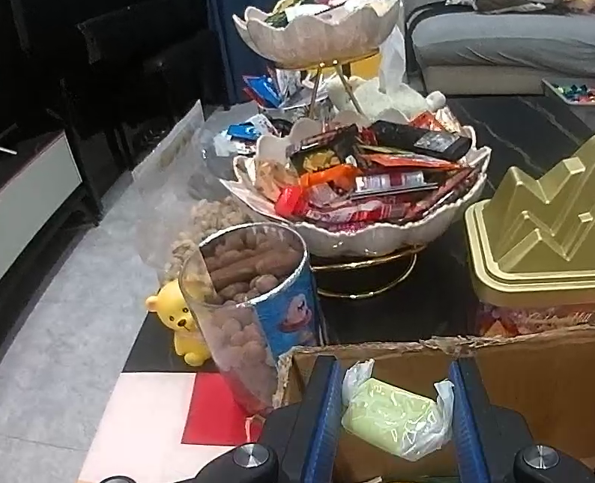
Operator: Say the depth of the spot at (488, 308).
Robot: Roughly 34.2 cm.
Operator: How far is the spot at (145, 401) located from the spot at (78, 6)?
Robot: Roughly 191.3 cm.
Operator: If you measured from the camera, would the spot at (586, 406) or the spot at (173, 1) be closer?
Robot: The spot at (586, 406).
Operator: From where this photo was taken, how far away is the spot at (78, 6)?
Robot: Roughly 167.6 cm.
